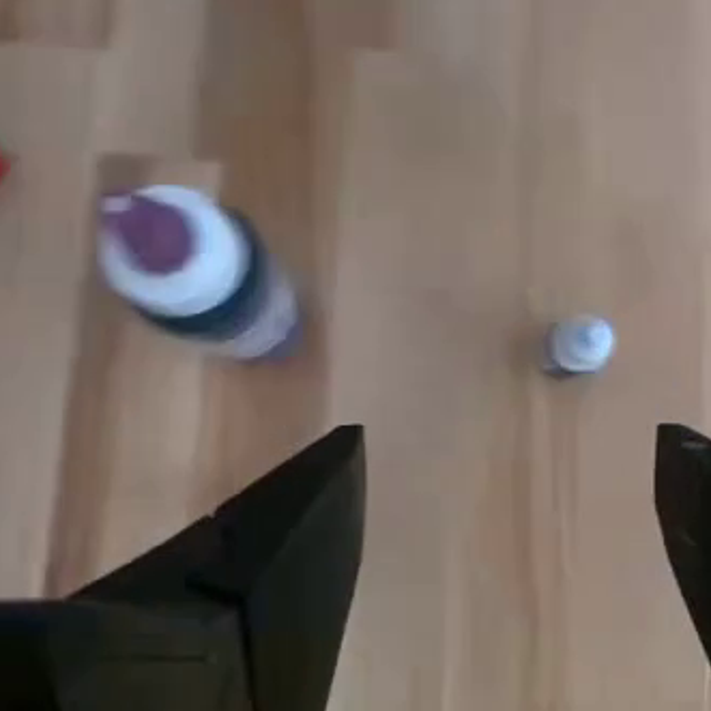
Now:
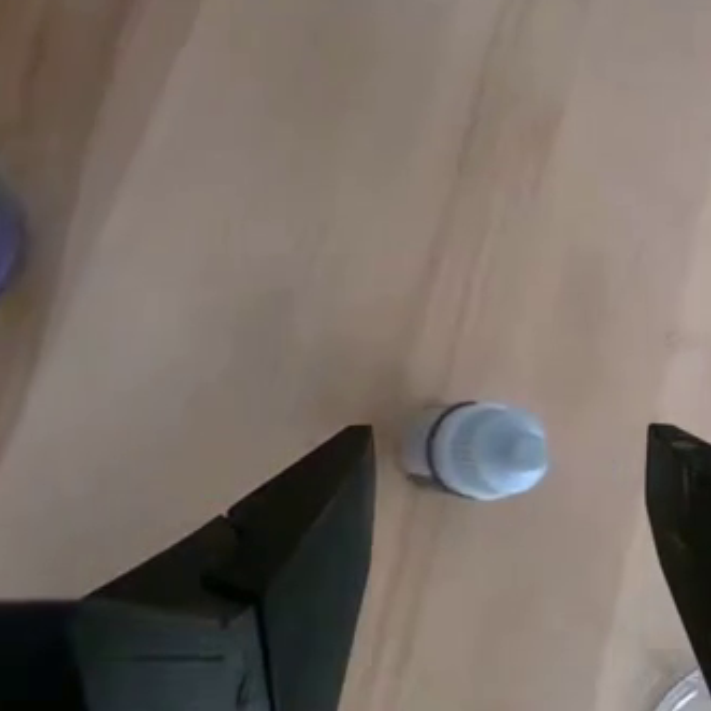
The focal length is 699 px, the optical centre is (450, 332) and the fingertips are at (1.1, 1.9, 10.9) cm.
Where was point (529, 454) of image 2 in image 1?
[602, 337]
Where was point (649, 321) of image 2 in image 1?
[681, 235]
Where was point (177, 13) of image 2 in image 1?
[340, 138]
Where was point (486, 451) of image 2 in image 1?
[579, 342]
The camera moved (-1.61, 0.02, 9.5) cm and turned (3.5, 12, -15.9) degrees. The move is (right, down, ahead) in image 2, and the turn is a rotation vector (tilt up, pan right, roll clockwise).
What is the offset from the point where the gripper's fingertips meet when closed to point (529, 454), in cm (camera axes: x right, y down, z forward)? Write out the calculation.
Match in image 1: (602, 337)
Lens distortion: small
With the camera's turn undone = (602, 337) rotated by (-3.5, -12, 15.9) degrees = (442, 400)
Parallax in x = 442 - 529 = -87 px
Pixels from centre = 442 - 450 = -8 px
Depth = (focal length · move right - pixels from centre · move ahead) / parallax = (699 · (-1.61) - (-8) · 9.5) / (-87) = (-1125.39 - (-76)) / (-87) = -1049.39 / (-87) = 12.1 cm
Right of the camera = (x - centre x) · depth / focal length = (529 - 450) · 12.1 / 699 = 1.4 cm
Down from the camera = (y - centre y) · depth / focal length = (454 - 332) · 12.1 / 699 = 2.1 cm
From the fingertips = (right, down, depth) - fingertips = (1.4, 2.1, 12.1) - (1.1, 1.9, 10.9) = (0.3, 0.2, 1.2) cm
Between the fingers? maybe
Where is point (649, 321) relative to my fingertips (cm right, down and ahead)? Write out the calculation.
Match in image 1: (681, 235)
Lens distortion: small
With the camera's turn undone = (681, 235) rotated by (-3.5, -12, 15.9) degrees = (539, 325)
Parallax in x = 539 - 649 = -110 px
Pixels from centre = 539 - 450 = 89 px
Depth = (focal length · move right - pixels from centre · move ahead) / parallax = (699 · (-1.61) - 89 · 9.5) / (-110) = (-1125.39 - 845.5) / (-110) = -1970.89 / (-110) = 17.9 cm
Right of the camera = (x - centre x) · depth / focal length = (649 - 450) · 17.9 / 699 = 5.1 cm
Down from the camera = (y - centre y) · depth / focal length = (321 - 332) · 17.9 / 699 = -0.3 cm
From the fingertips = (right, down, depth) - fingertips = (5.1, -0.3, 17.9) - (1.1, 1.9, 10.9) = (4.0, -2.2, 7.0) cm
Between the fingers? no
